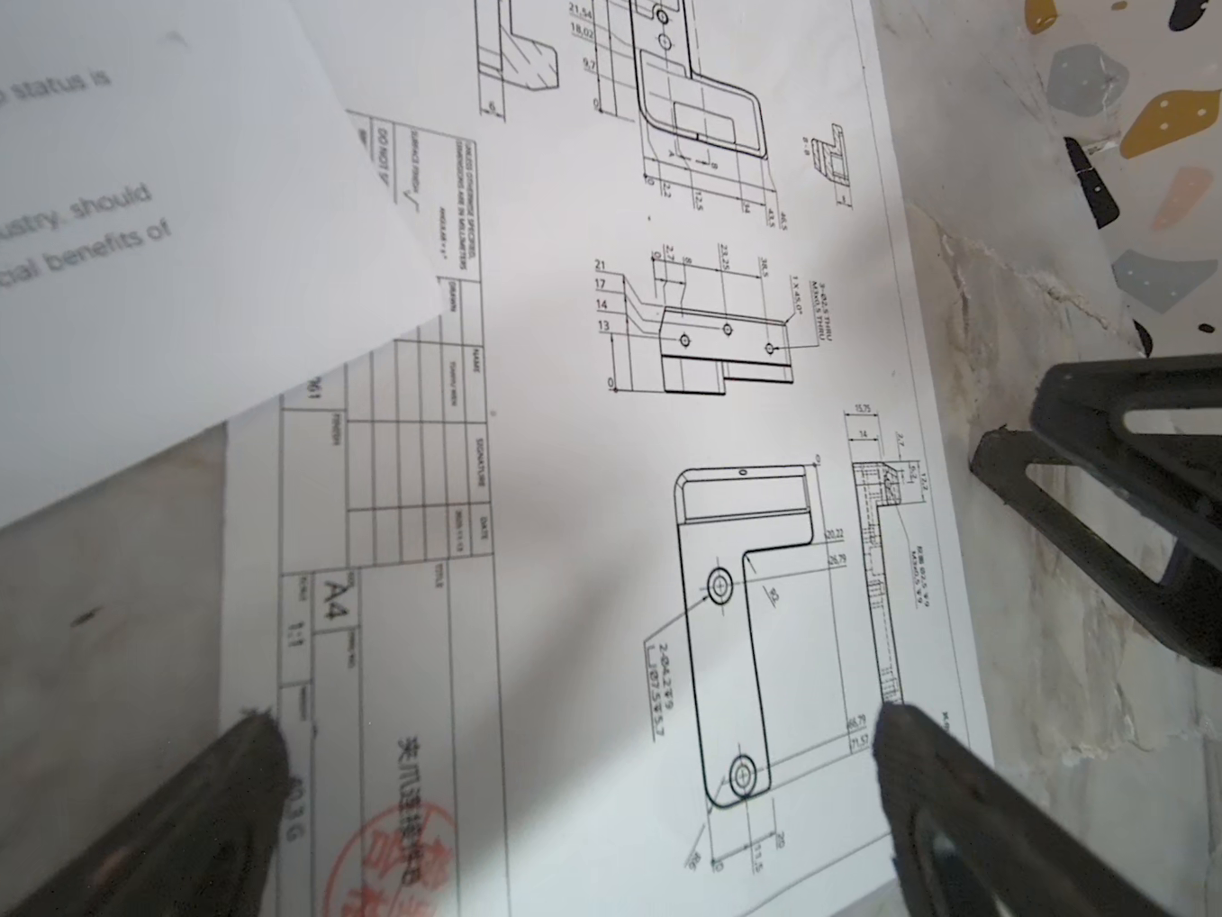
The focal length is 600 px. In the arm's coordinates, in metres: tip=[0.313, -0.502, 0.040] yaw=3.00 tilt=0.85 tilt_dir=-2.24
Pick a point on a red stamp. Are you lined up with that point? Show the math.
Red stamp: pixel (404, 847)
Where the gripper would land, going straight down: (500, 716)
Gap right in the picture ≈ -0.017 m
Gap up in the picture ≈ -0.019 m
Picture right, in the arm's axes = (cos(yaw), sin(yaw)) = (cos(3.00), sin(3.00)) = (-0.990, 0.141)
Picture up, in the arm's axes = (-sin(yaw), cos(yaw)) = (-0.141, -0.990)
Move = gap right × picture right + gap up × picture up = -0.017 × (-0.990, 0.141) + (-0.019) × (-0.141, -0.990) = (0.020, 0.016) m
Goal = tip + move = (0.313, -0.502) + (0.020, 0.016) = (0.333, -0.486) m
Distance to move = √(0.020² + 0.016²) = 0.026 m
Lined up (within 0.02 m)? 0.026 ≥ 0.02, so no
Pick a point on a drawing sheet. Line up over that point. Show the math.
Drawing sheet: pixel (591, 588)
Where the gripper would land, going straight down: (500, 716)
Gap right in the picture ≈ 0.021 m
Gap up in the picture ≈ 0.021 m
Picture right, in the arm's axes = (cos(yaw), sin(yaw)) = (cos(3.00), sin(3.00)) = (-0.990, 0.141)
Picture up, in the arm's axes = (-sin(yaw), cos(yaw)) = (-0.141, -0.990)
Move = gap right × picture right + gap up × picture up = 0.021 × (-0.990, 0.141) + 0.021 × (-0.141, -0.990) = (-0.024, -0.018) m
Goal = tip + move = (0.313, -0.502) + (-0.024, -0.018) = (0.289, -0.520) m
Distance to move = √((-0.024)² + (-0.018)²) = 0.030 m
Already lined up (within 0.02 m)? 0.030 ≥ 0.02, so no
